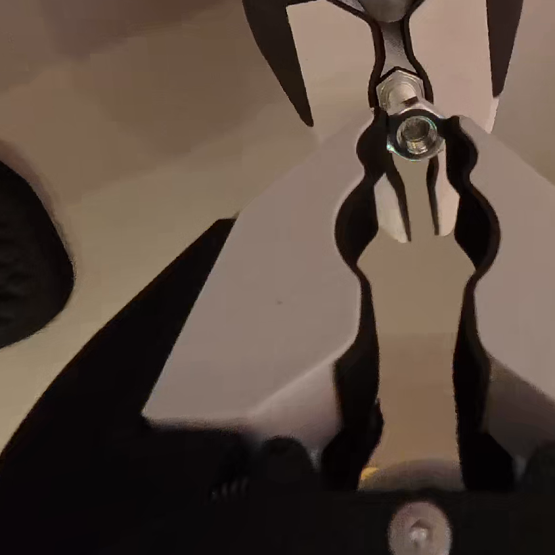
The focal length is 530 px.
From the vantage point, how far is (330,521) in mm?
56

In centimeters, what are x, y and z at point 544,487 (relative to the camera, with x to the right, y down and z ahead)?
(2.9, 2.2, 5.6)

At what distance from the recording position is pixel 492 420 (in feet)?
0.239

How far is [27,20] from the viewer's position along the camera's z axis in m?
0.328

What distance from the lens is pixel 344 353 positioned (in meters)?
0.074

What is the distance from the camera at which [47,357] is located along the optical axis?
0.425m

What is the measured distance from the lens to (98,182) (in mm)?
369

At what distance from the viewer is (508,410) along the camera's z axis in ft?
0.227

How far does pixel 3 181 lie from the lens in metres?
0.360

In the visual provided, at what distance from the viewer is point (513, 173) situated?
0.097 metres
